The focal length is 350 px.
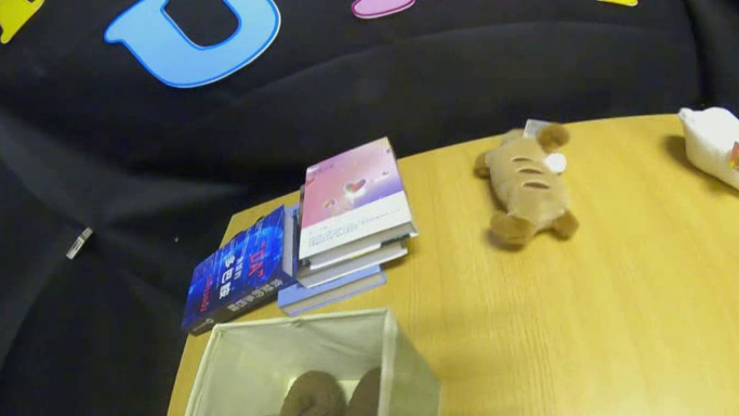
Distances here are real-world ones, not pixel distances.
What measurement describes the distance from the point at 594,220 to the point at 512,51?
16.17 inches

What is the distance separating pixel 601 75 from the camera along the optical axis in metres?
0.61

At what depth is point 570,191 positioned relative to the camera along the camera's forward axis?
0.50 meters

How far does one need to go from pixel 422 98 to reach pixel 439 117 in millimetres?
61

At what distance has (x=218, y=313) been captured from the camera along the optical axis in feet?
1.80

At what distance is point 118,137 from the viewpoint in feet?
2.28

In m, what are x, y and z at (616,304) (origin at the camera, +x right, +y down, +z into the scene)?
(0.288, 0.107, 0.326)

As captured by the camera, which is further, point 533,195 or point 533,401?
point 533,195

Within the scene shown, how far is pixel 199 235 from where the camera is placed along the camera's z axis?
37.95 inches

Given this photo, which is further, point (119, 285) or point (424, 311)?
point (119, 285)

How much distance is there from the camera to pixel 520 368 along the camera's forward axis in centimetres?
31.8

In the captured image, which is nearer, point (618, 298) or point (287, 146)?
point (618, 298)

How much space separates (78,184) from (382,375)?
99.6cm

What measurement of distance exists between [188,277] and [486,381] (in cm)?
96.5

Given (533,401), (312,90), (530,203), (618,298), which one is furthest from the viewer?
(312,90)

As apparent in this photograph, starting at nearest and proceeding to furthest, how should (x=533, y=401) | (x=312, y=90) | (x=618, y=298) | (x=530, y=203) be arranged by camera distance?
1. (x=533, y=401)
2. (x=618, y=298)
3. (x=530, y=203)
4. (x=312, y=90)

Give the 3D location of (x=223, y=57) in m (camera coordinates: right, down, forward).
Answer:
(-0.267, -0.350, 0.590)

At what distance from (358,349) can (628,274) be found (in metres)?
0.34

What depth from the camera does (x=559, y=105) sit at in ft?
2.17

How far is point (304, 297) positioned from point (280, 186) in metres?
0.44

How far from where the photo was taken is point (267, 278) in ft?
1.69

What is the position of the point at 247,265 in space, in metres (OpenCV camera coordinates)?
(-0.210, 0.107, 0.577)

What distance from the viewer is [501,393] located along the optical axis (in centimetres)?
30.4
